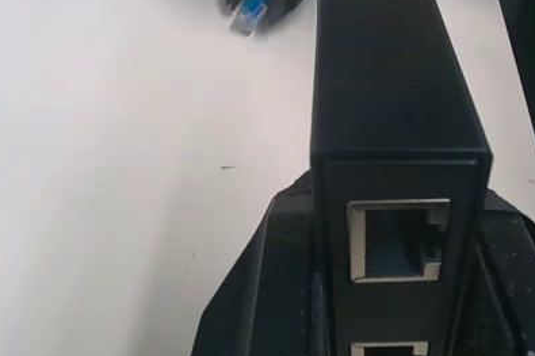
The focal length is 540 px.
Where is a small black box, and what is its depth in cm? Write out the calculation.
Pixel: (401, 150)
Endpoints: (314, 196), (482, 196)
Size in pixels = 482 - 314 = 168 px
True size: about 2.0 cm
Distance from the camera = focal length * true size / size in pixels = 540 * 2.0 / 168 = 6.4 cm
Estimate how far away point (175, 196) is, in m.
0.217
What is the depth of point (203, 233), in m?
0.209
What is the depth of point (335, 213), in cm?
6.6
